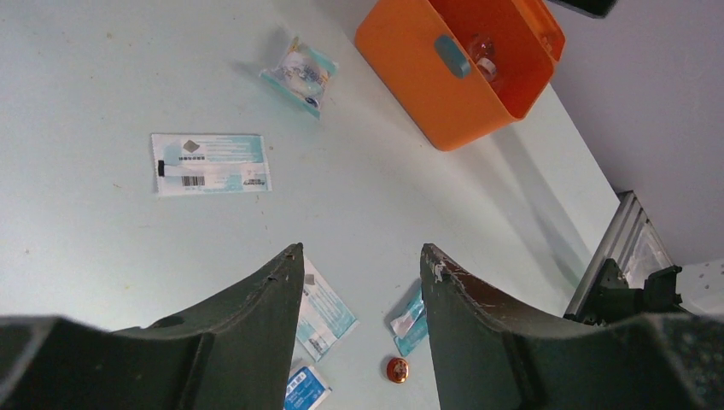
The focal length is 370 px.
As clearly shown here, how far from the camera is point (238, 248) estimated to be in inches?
13.75

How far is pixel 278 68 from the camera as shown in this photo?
1.321 ft

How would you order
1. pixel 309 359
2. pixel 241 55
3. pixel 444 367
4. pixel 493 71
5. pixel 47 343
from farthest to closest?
pixel 493 71 > pixel 241 55 > pixel 309 359 > pixel 444 367 > pixel 47 343

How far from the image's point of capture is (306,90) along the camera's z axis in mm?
421

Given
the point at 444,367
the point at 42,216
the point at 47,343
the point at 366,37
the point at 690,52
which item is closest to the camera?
the point at 47,343

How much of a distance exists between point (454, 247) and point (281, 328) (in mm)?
413

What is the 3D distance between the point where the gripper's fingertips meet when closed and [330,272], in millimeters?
252

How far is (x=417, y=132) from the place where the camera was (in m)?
0.51

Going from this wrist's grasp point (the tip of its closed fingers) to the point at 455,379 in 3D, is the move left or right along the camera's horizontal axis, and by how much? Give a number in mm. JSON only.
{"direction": "right", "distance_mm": 24}

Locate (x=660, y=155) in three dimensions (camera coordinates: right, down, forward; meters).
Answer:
(0.589, -0.099, 0.724)

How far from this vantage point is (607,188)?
749 mm

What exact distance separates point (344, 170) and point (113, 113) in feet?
0.75

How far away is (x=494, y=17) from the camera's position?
1.635 ft

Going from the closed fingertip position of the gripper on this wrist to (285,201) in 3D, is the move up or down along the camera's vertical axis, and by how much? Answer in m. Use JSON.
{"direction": "up", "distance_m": 0.024}

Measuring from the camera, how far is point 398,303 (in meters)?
0.43

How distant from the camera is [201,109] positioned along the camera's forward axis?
1.189ft

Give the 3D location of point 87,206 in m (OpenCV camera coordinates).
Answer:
(-0.226, 0.001, 0.296)

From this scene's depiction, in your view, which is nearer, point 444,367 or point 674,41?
point 444,367

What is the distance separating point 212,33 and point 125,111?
4.91 inches

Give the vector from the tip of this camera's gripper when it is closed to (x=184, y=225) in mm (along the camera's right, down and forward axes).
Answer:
(-161, -1, 181)

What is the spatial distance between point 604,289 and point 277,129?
0.60 meters

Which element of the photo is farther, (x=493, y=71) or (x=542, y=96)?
(x=542, y=96)

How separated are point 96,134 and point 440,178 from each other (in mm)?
388

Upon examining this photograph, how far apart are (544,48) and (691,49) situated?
33.3 cm

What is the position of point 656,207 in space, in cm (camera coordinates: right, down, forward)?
(62.8, 0.5, 78.2)

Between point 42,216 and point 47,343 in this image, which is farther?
point 42,216

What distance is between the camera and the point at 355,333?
1.285 feet
